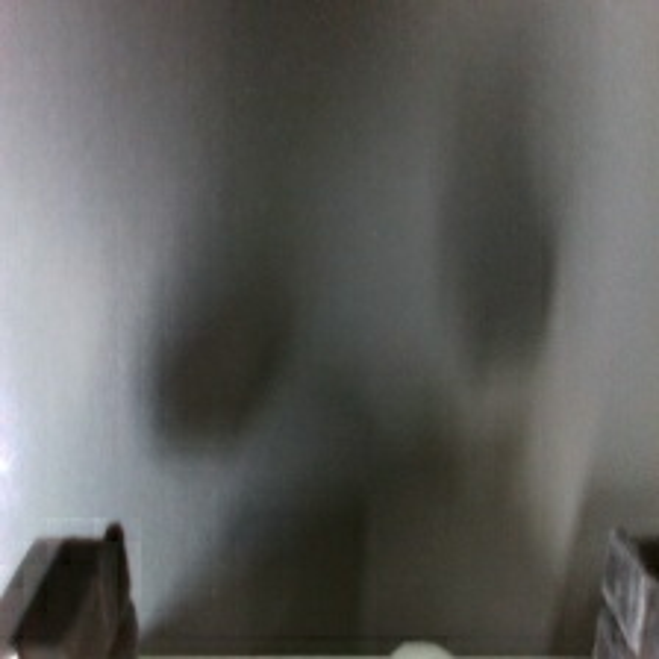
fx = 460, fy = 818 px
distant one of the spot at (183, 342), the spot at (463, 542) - The spot at (463, 542)
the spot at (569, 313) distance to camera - 94 millimetres
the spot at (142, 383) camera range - 88 millimetres
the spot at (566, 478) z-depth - 106 millimetres
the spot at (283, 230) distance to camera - 83 millimetres
